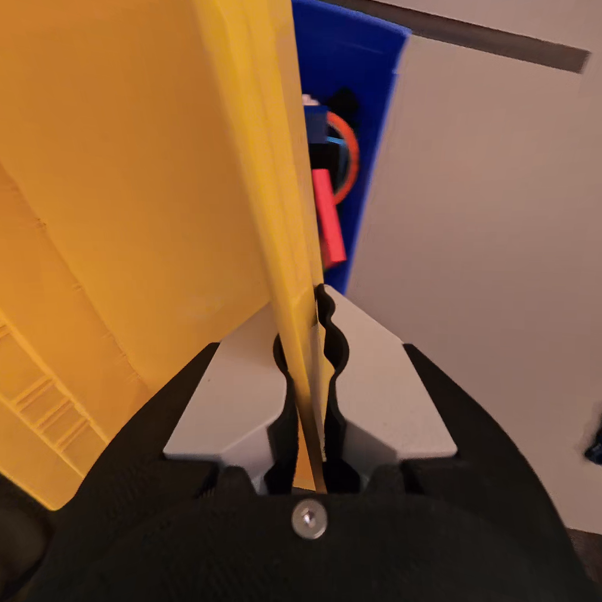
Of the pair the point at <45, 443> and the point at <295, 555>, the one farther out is the point at <45, 443>.
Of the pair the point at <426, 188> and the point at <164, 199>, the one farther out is the point at <426, 188>.
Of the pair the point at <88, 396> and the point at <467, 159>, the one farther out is the point at <467, 159>.
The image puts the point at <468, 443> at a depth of 0.063 meters.
